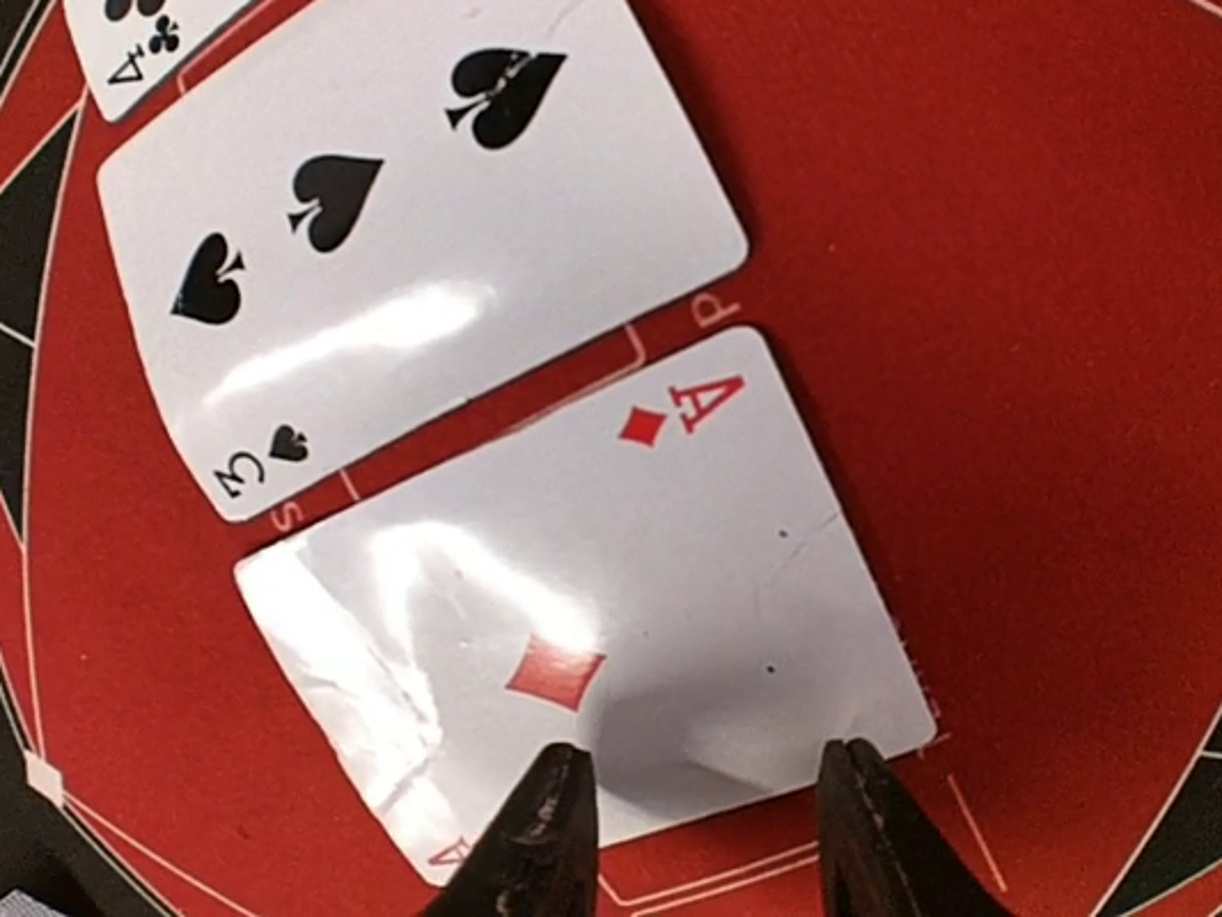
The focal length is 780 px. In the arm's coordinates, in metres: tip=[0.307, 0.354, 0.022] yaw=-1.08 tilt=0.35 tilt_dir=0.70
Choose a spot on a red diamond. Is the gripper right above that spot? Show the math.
Red diamond: pixel (553, 675)
Going straight down, the gripper lands at: (708, 758)
Error right in the picture ≈ -0.020 m
Error up in the picture ≈ 0.013 m
Picture right, in the arm's axes = (cos(yaw), sin(yaw)) = (cos(-1.08), sin(-1.08)) = (0.471, -0.882)
Picture up, in the arm's axes = (-sin(yaw), cos(yaw)) = (0.882, 0.471)
Move = error right · picture right + error up · picture up = -0.020 · (0.471, -0.882) + 0.013 · (0.882, 0.471) = (0.002, 0.024) m
New position = tip + move = (0.307, 0.354) + (0.002, 0.024) = (0.309, 0.378) m
Length of the move = √(0.002² + 0.024²) = 0.024 m
Lined up (within 0.02 m)? 0.024 ≥ 0.02, so no
